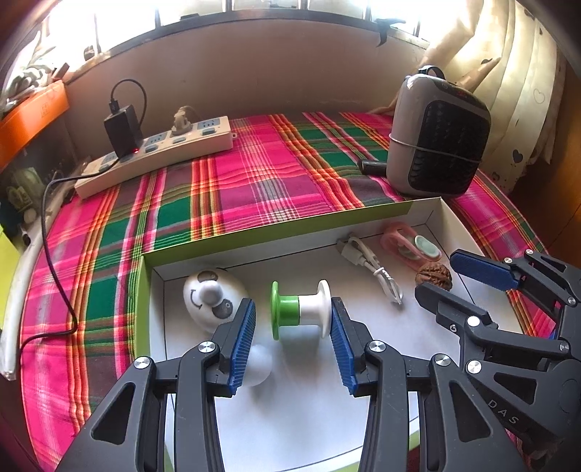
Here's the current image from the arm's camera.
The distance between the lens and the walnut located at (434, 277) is 130 millimetres.
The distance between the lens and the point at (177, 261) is 133 millimetres.
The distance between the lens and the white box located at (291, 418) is 98 millimetres.
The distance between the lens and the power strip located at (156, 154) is 232 millimetres.
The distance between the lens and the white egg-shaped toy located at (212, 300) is 117 millimetres.
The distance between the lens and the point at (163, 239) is 173 millimetres.
